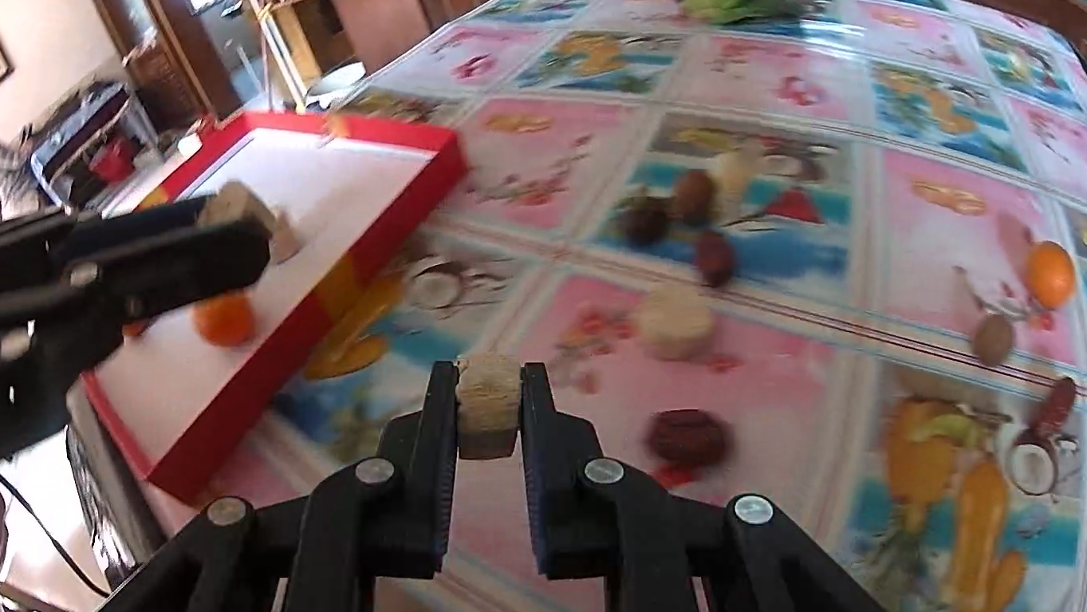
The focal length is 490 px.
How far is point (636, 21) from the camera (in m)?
0.438
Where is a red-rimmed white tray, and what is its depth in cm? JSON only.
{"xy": [176, 402], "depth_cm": 21.6}
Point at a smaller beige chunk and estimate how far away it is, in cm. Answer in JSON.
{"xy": [486, 392], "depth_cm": 10.5}
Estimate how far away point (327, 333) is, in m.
0.236
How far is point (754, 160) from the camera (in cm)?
24.3
